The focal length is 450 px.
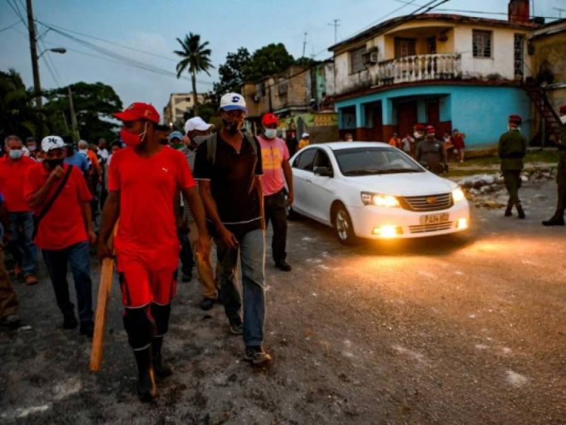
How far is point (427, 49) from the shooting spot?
24.1 m

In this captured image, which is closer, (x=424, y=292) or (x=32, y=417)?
(x=32, y=417)

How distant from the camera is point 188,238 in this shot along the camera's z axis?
5562 mm

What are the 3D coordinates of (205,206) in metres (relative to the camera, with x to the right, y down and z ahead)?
(-0.56, -0.04, 3.26)

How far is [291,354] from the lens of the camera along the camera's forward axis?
3.54 meters

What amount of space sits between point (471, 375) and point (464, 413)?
0.49 metres

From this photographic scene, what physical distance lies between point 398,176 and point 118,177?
16.6ft

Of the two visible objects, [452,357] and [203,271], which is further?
[203,271]

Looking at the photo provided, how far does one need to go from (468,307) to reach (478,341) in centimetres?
75

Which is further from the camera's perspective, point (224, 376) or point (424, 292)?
point (424, 292)

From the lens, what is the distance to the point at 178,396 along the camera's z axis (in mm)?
2992

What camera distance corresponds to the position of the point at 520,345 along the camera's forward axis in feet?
11.6

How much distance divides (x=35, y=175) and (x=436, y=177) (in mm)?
5575

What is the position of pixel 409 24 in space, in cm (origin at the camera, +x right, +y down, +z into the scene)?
(615, -912, 2202)

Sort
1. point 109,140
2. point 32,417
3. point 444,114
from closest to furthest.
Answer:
1. point 32,417
2. point 444,114
3. point 109,140

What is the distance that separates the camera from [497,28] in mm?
22906

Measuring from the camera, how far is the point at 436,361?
10.9 feet

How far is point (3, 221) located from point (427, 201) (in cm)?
513

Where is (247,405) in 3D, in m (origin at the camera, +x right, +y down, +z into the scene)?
(-0.22, 1.22, 2.85)

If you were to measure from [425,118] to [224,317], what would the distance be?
21538 mm

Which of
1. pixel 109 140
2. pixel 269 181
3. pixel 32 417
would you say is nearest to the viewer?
pixel 32 417

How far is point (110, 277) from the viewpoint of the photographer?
3.13 m

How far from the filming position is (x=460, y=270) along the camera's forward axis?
5531 millimetres
